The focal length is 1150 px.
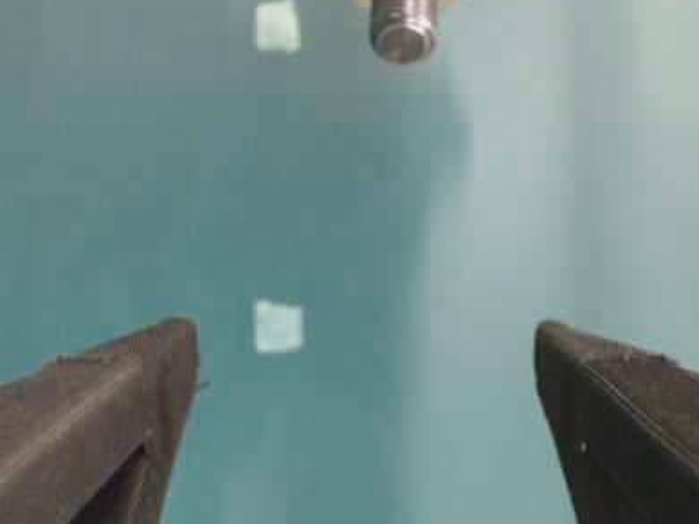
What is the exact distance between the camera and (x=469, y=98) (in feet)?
0.996

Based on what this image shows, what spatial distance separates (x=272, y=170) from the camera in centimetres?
29.0

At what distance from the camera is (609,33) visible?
317mm

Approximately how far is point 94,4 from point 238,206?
0.068 metres

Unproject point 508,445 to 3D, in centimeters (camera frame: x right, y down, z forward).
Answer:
(3.7, 4.3, 26.5)

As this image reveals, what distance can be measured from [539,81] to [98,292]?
0.129 m

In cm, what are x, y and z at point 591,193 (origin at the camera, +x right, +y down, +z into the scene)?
(6.3, -1.8, 29.8)

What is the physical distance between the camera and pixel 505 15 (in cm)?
31.3

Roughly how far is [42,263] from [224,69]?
0.224 feet

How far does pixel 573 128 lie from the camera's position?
0.999 ft

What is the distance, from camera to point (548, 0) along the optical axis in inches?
12.48

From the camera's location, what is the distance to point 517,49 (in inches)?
12.23

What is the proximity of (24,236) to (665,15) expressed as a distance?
183 millimetres

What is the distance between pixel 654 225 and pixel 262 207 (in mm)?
102

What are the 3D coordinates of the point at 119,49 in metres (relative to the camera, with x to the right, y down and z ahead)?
(-0.059, -0.054, 0.298)

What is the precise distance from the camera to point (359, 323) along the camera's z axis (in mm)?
278

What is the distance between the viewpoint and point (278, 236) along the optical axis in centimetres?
28.4

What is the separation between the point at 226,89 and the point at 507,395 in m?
0.106
